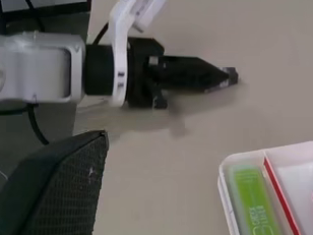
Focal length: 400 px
- Which would the camera see as farther away: pixel (310, 186) or pixel (93, 175)? Return JSON.
- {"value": "pixel (310, 186)"}
- Which would the camera see as farther away: pixel (174, 64) or pixel (300, 208)? Return JSON.
- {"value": "pixel (174, 64)"}
- Which would the camera see as farther away: pixel (136, 0) or pixel (183, 217)? Return JSON.
- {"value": "pixel (136, 0)"}
- Quick one: depth of pixel (12, 189), in millimetres? Return JSON.
- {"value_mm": 68}
- What's the straight distance from pixel (300, 208) over to pixel (183, 217), in millimetres? Return JSON.
- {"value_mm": 83}
- Q: distance between pixel (136, 0) and pixel (310, 186), in millimetres? Return JSON.
- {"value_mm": 204}
